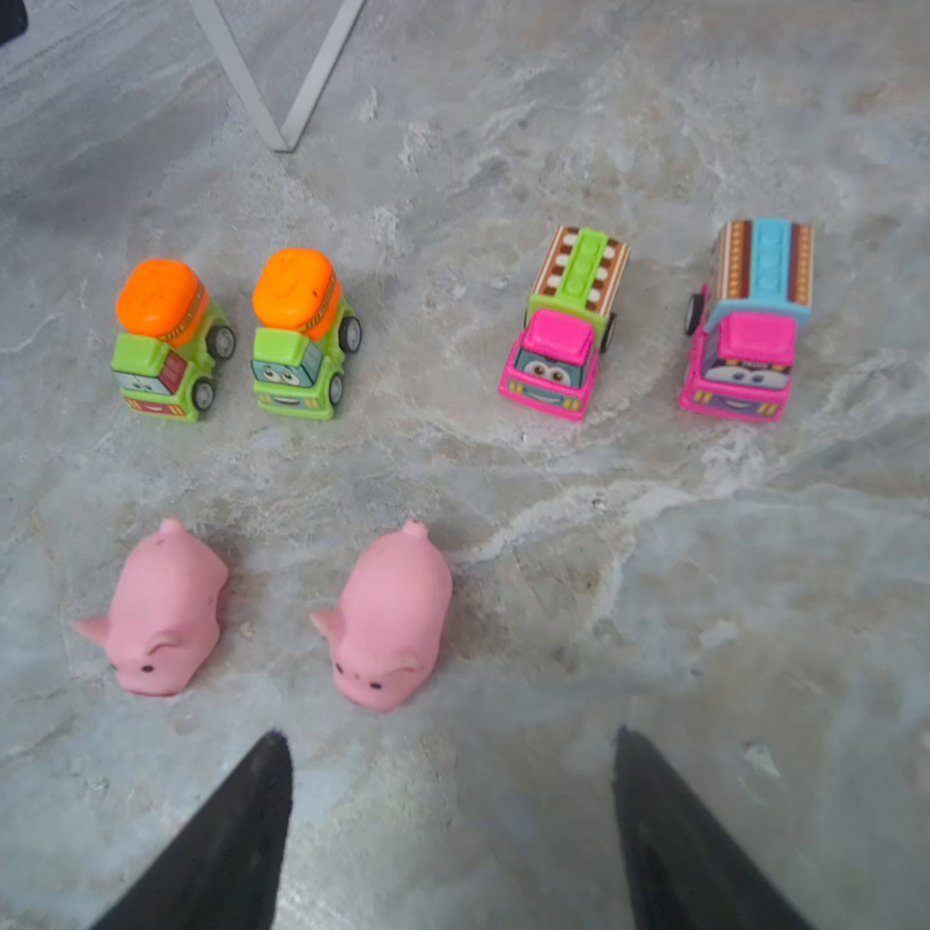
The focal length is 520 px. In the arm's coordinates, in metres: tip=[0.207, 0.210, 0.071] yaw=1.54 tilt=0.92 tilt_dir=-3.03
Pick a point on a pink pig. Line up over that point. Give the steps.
Pink pig: at (158, 631)
Going straight down, the gripper lands at: (484, 748)
Offset right in the picture ≈ -0.090 m
Offset up in the picture ≈ 0.030 m
Picture right, in the arm's axes = (cos(yaw), sin(yaw)) = (cos(1.54), sin(1.54)) = (0.031, 1.000)
Picture up, in the arm's axes = (-sin(yaw), cos(yaw)) = (-1.000, 0.031)
Move = offset right * picture right + offset up * picture up = -0.090 * (0.031, 1.000) + 0.030 * (-1.000, 0.031) = (-0.033, -0.089) m
New position = tip + move = (0.207, 0.210) + (-0.033, -0.089) = (0.174, 0.121) m
Distance to move = sqrt((-0.033)^2 + (-0.089)^2) = 0.095 m
Already lined up (within 0.02 m)? 0.095 >= 0.02, so no
